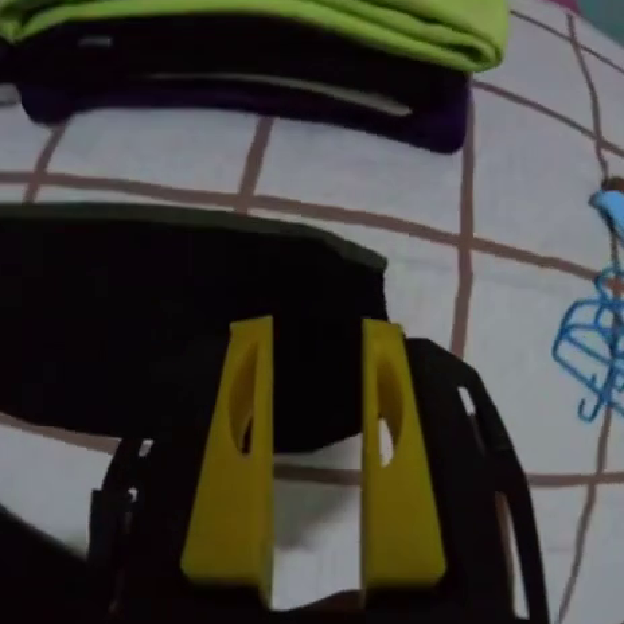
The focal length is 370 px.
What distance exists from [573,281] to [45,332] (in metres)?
0.479

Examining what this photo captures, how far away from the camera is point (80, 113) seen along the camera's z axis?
0.305m

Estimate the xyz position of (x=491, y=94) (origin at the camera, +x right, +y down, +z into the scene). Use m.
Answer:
(0.194, -0.249, 0.359)

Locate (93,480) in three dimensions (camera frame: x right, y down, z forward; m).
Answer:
(-0.175, 0.126, 0.247)

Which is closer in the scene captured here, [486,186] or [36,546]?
[36,546]

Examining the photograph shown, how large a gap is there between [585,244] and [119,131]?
1.538ft

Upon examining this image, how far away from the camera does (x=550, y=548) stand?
26.9 centimetres

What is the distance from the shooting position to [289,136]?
0.321 meters

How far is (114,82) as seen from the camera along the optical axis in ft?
0.867

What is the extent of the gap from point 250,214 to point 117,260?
0.369 ft

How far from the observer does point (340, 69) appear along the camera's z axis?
0.245 metres

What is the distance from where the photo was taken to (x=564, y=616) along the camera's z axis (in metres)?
0.254

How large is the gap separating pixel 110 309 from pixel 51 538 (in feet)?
0.656

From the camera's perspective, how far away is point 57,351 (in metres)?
0.259

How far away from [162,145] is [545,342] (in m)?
0.386

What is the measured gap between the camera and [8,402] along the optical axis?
0.247m

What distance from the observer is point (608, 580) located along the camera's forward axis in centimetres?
26.7

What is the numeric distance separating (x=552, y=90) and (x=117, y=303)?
1.751 ft

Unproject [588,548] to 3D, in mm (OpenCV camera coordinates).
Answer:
(291, 233, 272)
